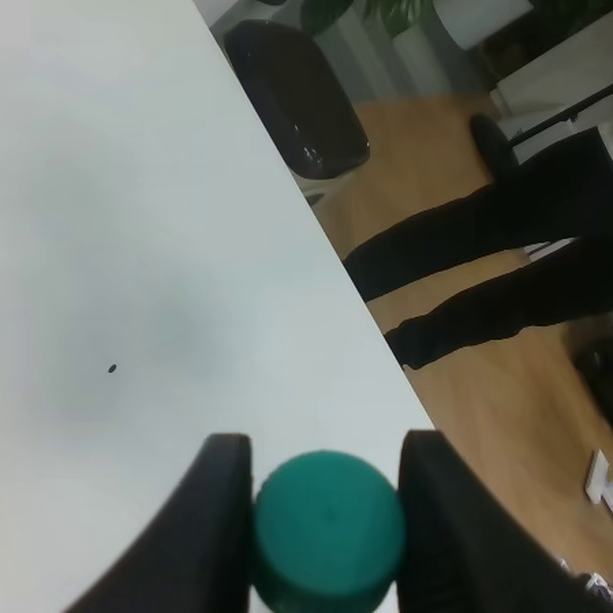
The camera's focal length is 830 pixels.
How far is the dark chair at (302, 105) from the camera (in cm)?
120.0
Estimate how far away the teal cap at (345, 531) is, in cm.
10.5
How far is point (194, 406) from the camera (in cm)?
50.7
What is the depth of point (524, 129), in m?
3.31
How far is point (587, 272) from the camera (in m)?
1.40
